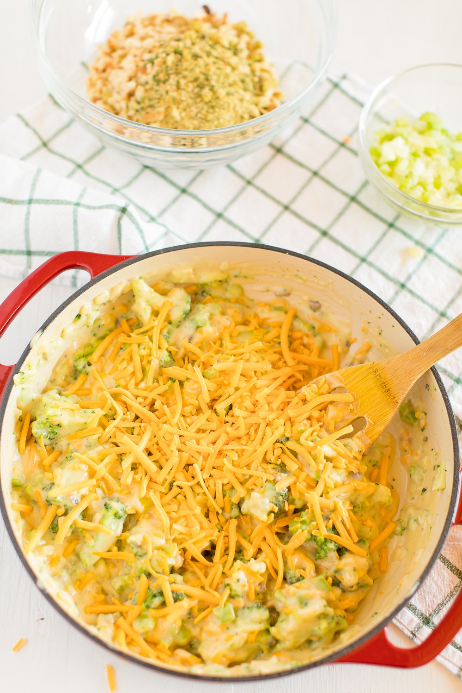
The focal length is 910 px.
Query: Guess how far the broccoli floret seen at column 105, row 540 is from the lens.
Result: 58.2cm
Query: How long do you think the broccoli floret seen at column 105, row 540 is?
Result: 4.6cm
